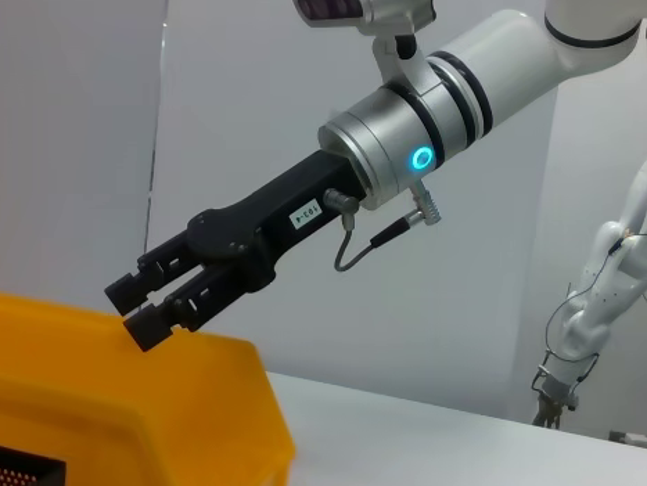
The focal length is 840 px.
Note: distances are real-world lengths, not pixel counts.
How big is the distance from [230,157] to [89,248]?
0.178 m

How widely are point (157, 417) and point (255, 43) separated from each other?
0.467 m

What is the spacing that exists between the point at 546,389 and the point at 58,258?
5.085ft

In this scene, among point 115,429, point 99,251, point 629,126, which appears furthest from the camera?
point 629,126

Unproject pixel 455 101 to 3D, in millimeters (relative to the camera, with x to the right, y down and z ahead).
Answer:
(79, -85, 511)

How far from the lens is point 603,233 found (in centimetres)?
213.3

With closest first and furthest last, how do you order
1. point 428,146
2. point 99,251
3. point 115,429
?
point 115,429, point 428,146, point 99,251

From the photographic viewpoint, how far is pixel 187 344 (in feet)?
1.646

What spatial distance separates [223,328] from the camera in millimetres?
902

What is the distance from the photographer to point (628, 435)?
2.209 metres

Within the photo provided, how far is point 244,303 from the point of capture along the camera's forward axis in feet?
2.936

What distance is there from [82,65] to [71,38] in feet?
0.091

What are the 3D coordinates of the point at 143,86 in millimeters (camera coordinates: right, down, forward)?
(-181, -157, 849)

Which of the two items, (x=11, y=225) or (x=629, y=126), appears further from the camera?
(x=629, y=126)

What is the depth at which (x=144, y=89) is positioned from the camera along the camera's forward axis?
85.3 cm

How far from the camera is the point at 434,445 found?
71.4 centimetres

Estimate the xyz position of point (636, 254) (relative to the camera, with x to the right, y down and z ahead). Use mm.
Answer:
(667, 24, 1828)

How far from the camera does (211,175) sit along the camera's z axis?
0.884 metres

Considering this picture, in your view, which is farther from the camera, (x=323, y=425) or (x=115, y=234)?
(x=115, y=234)

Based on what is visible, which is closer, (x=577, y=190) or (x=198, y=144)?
(x=198, y=144)

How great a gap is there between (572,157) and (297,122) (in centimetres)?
165.4

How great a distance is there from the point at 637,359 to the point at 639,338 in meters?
0.055

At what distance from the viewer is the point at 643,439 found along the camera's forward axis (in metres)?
2.147
